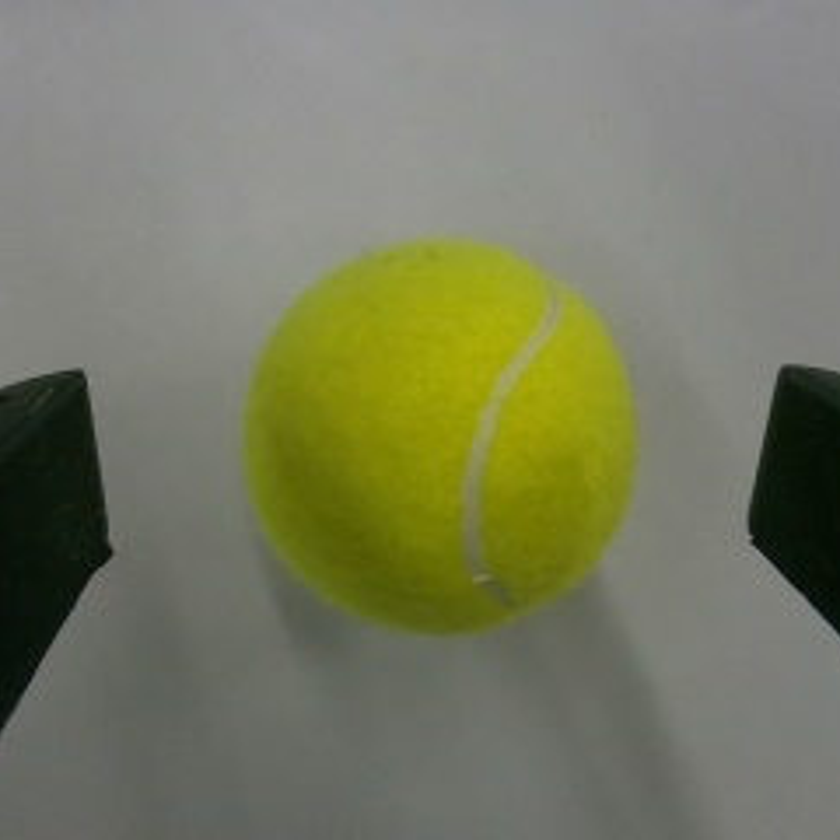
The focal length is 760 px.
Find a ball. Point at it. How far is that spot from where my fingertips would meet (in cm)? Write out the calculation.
Where the fingertips would meet: pixel (432, 478), depth ≈ 11.2 cm
Ball: pixel (439, 435), depth ≈ 10.2 cm
Ahead = object depth - fingertip depth = 10.2 - 11.2 = -1.0 cm
Right of the fingertips ≈ 0.0 cm
Down from the fingertips ≈ -0.6 cm
Distance = sqrt(ahead^2 + right^2 + down^2) = sqrt((-1.0)^2 + 0.0^2 + (-0.6)^2) = 1.2 cm
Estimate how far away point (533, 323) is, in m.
0.106
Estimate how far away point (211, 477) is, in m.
0.166
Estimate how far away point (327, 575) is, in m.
0.118
